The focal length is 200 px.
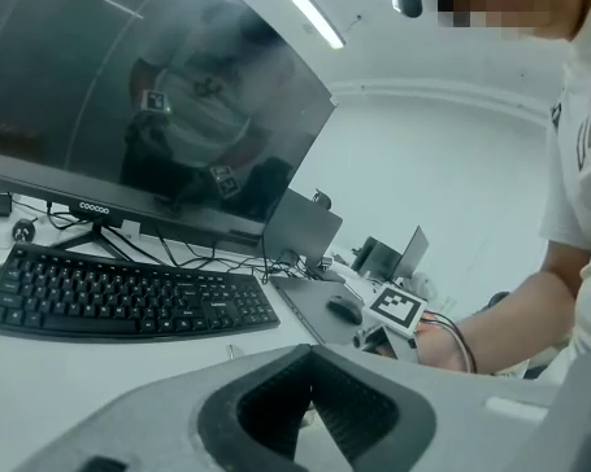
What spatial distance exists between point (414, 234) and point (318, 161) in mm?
2296

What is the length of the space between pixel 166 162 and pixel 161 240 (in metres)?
0.142

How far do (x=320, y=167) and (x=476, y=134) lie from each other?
2148 millimetres

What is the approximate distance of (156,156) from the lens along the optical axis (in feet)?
0.829

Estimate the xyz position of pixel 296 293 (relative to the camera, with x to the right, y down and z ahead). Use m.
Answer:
(0.002, 0.150, 0.495)

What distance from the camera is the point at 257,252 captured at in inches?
24.33

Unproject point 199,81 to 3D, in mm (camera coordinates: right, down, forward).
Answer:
(-140, -224, 231)

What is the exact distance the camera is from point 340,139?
284.3cm

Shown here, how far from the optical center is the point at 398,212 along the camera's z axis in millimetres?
2039

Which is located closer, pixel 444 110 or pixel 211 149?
pixel 211 149

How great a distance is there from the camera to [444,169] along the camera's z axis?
1753 mm

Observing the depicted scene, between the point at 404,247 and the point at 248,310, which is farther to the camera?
the point at 404,247

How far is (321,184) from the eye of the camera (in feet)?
9.506

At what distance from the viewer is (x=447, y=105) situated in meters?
1.812

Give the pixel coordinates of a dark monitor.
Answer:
(127, 92)

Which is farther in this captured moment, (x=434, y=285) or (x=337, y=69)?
(x=337, y=69)

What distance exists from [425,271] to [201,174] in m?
2.065

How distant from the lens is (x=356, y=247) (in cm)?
229.7
